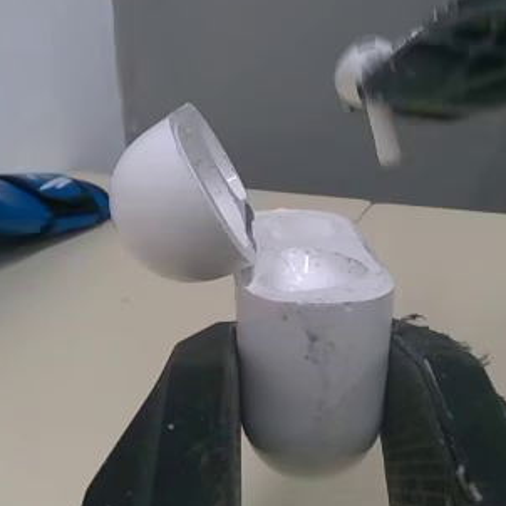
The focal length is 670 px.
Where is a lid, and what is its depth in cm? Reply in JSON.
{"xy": [178, 196], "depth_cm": 8.7}
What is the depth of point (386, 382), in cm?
8.8
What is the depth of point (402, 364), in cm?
8.2
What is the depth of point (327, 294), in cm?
8.0
